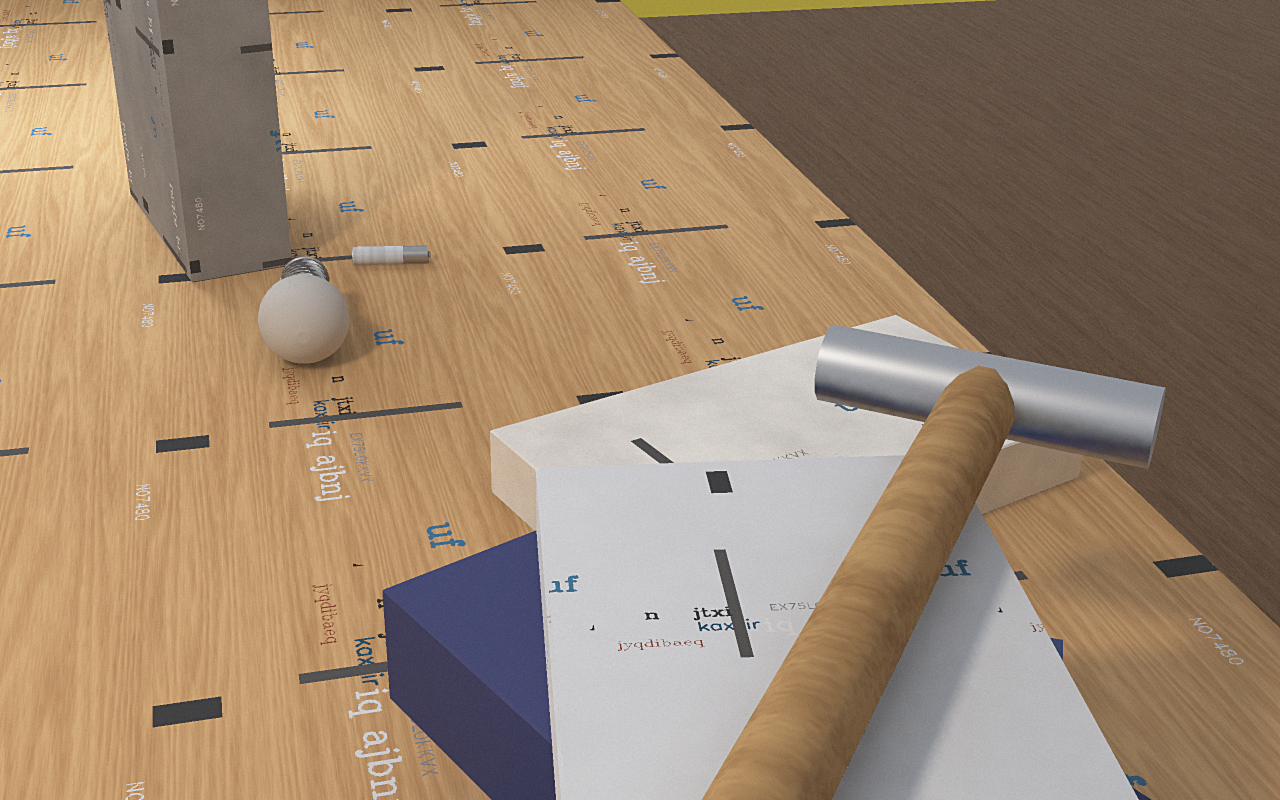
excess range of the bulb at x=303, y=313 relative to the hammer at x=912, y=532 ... 359mm
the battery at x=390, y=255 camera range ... 922mm
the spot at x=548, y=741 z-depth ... 421mm
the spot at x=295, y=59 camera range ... 1315mm
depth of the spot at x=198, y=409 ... 764mm
